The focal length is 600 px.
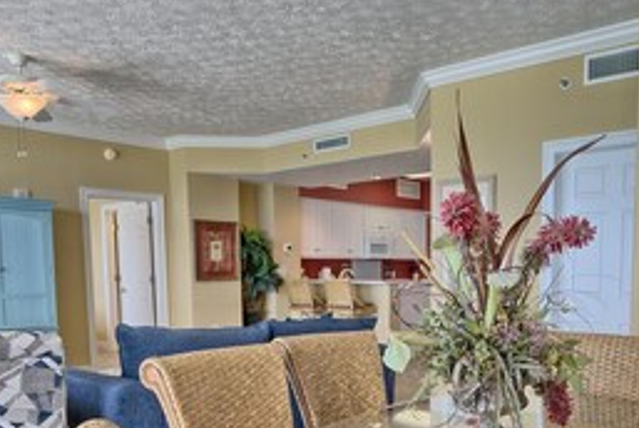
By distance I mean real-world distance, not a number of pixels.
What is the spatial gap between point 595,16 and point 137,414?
3466 mm

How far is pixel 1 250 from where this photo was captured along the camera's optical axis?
6118 mm

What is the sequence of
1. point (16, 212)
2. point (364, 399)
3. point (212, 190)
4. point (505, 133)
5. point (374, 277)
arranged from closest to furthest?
point (364, 399), point (505, 133), point (16, 212), point (212, 190), point (374, 277)

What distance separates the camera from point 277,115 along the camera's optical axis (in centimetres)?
649

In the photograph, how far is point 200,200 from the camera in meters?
7.70

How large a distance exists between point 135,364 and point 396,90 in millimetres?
3371

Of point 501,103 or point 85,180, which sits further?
point 85,180

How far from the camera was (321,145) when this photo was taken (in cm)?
683

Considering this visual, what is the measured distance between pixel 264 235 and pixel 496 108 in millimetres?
4634

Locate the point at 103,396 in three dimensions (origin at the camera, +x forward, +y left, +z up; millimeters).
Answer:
(3007, 1035, -922)

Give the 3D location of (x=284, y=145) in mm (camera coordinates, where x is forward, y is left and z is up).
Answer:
(7234, 317, 678)

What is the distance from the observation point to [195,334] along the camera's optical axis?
11.0 ft

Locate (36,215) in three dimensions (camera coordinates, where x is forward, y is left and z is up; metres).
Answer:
(6.32, 2.63, -0.11)

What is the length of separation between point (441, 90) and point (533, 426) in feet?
11.3

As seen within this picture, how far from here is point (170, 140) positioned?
773cm

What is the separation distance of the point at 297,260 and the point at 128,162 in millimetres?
2591

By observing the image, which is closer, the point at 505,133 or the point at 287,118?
the point at 505,133

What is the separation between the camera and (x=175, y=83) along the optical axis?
5.50 m

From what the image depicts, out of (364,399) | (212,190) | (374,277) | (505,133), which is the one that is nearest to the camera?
(364,399)

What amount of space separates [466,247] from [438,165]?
3303 mm

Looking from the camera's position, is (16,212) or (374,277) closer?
(16,212)

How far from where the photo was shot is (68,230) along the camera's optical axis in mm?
7048

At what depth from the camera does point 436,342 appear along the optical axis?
60.9 inches
